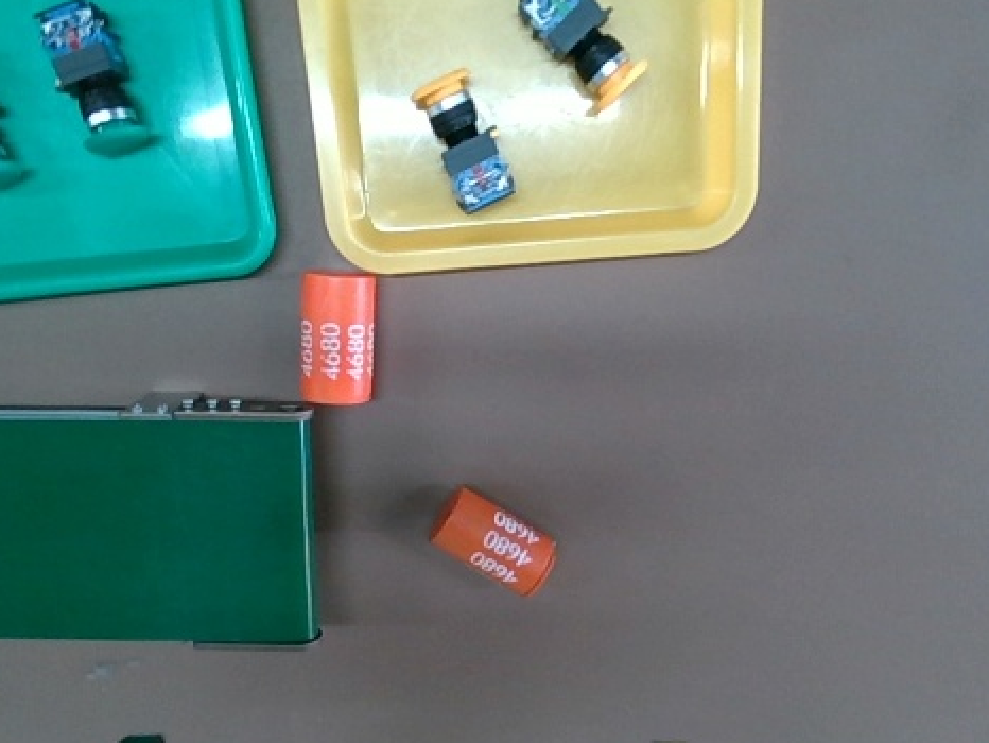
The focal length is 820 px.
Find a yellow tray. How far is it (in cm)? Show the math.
Position in the image: (650, 175)
Edge pixels: (313, 112), (758, 112)
Size in pixels = 758 - 313 = 445 px
Actual size ≈ 26.6 cm
Distance from the camera = focal length × actual size / size in pixels = 820 × 26.6 / 445 = 49.0 cm
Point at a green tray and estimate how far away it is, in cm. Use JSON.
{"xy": [179, 211], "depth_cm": 52.5}
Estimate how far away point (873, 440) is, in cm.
57.3
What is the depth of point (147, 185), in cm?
52.0
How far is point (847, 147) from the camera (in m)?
0.516
